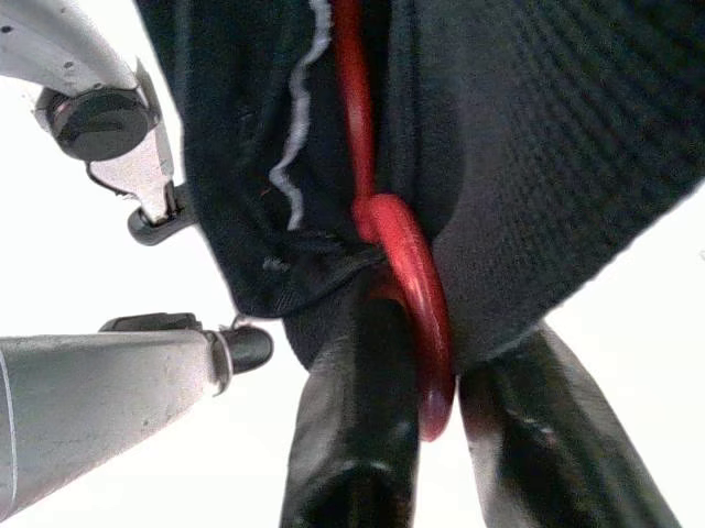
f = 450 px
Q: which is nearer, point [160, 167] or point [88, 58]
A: Point [88, 58].
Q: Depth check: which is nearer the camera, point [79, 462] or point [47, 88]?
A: Point [79, 462].
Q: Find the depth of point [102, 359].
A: ~22.0 cm.
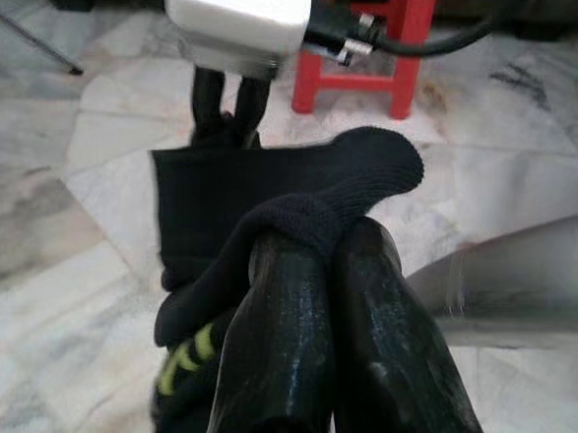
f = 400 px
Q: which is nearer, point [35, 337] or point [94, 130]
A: Point [35, 337].
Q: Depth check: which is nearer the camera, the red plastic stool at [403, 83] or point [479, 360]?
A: Point [479, 360].
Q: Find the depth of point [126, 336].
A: ~83.0 cm.
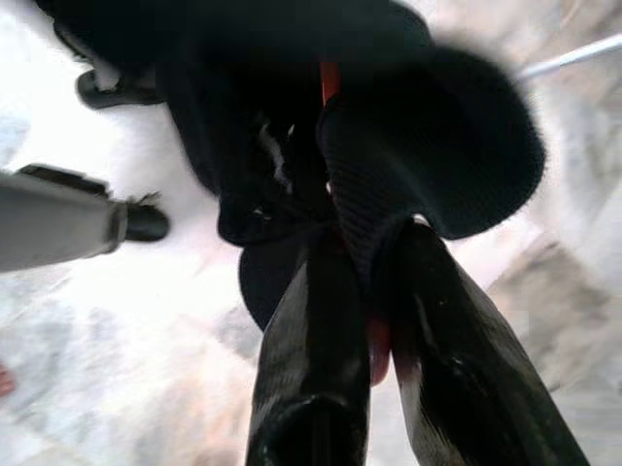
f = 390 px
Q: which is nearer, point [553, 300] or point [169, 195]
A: Point [169, 195].
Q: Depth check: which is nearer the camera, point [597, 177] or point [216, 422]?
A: Point [216, 422].
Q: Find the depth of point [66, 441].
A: ~67.9 cm.
